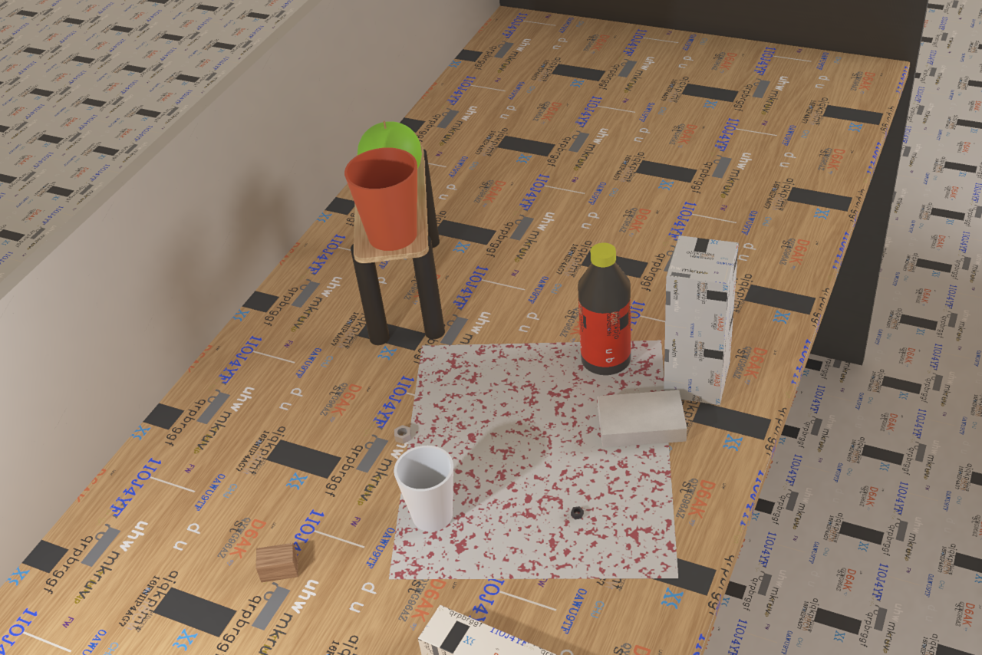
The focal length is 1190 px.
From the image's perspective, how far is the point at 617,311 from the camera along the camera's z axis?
1.432 meters

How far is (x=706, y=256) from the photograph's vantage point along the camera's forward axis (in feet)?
4.438

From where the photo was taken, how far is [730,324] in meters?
1.426

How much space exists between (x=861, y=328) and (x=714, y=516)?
3.924ft

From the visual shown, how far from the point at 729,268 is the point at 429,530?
0.450 metres

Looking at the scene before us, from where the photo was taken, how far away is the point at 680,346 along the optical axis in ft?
4.593

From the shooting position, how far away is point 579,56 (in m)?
2.083

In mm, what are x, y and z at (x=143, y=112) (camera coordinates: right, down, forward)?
(-1007, -624, 3440)

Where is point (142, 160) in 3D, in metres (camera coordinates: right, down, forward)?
(-0.415, -0.199, 1.412)

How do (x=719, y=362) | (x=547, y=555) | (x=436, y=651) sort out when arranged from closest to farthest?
1. (x=436, y=651)
2. (x=547, y=555)
3. (x=719, y=362)

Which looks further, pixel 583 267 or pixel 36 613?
pixel 583 267

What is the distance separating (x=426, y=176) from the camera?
5.381ft

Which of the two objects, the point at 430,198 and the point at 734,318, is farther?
the point at 430,198

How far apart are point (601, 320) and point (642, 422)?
0.133 metres

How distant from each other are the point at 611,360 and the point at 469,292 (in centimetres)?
25.5

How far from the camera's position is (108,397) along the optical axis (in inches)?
56.61

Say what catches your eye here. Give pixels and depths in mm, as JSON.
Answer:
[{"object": "nut", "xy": [401, 431], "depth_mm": 1455}, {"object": "cup", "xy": [387, 205], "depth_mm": 1412}]

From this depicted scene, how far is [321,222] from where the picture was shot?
5.871 ft
